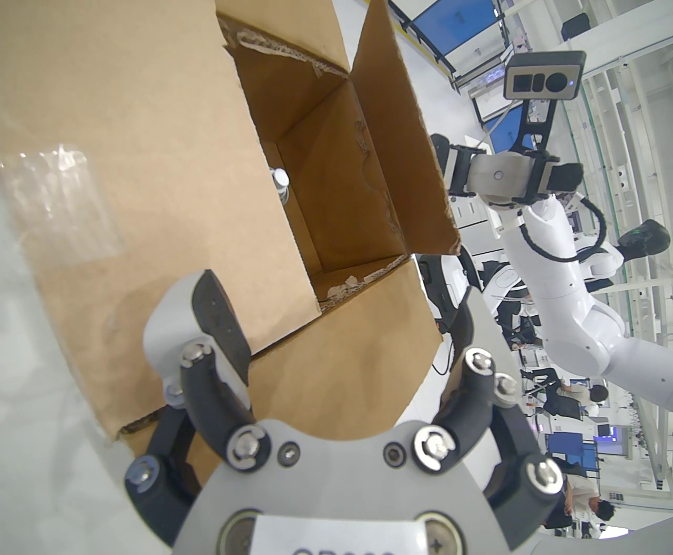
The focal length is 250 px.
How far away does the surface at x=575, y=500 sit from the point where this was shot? About 339 centimetres.
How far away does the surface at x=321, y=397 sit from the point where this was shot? About 17 centimetres.
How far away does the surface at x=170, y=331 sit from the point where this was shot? About 8 centimetres.
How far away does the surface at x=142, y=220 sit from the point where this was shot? About 12 centimetres.
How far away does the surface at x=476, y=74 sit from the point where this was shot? About 414 centimetres.
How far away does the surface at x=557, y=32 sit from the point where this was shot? About 366 centimetres.
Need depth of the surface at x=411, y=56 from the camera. About 291 centimetres.
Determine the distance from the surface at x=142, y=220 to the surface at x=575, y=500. About 605 centimetres.
